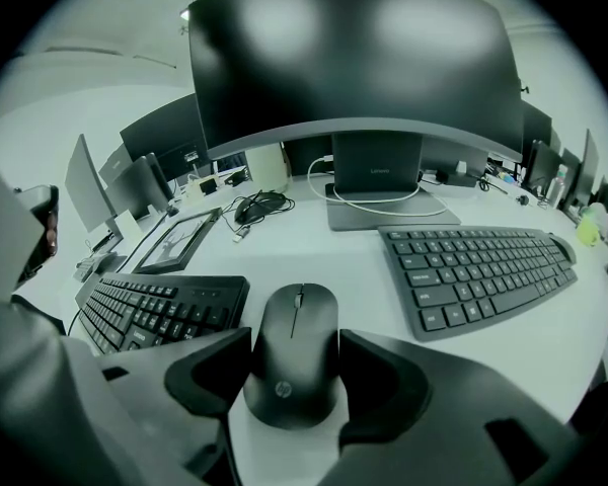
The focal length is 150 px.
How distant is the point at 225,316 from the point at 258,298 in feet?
0.134

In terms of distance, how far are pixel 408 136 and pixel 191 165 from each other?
2.843ft

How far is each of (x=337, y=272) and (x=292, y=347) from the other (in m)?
0.095

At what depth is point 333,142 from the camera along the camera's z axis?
9.70 inches

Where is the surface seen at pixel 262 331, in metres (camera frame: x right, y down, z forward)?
(-0.027, 0.060, 0.091)

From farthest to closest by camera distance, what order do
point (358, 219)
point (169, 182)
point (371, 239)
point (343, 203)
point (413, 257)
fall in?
point (169, 182) → point (343, 203) → point (358, 219) → point (371, 239) → point (413, 257)

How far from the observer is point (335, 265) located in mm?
167

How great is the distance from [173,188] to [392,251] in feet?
3.260

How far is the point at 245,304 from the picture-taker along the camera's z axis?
14.2cm

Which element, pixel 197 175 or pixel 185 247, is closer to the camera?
pixel 185 247

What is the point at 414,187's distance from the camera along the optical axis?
0.878 feet

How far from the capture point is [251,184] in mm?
493

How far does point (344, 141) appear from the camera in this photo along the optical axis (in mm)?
240

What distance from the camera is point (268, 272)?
172 mm

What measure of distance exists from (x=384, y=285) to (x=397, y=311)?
29mm

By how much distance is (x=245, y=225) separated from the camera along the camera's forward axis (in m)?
0.262

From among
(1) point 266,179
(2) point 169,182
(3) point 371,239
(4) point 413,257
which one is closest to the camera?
(4) point 413,257

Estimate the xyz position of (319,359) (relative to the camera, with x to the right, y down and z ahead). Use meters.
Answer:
(0.010, 0.068, 0.075)

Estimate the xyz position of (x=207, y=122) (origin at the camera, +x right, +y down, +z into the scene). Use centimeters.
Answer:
(-13.6, -17.6, 16.4)

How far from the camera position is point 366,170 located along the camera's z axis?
265 mm

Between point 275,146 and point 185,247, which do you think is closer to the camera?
point 185,247

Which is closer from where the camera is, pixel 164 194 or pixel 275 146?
pixel 275 146

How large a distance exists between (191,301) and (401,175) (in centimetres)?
38.2
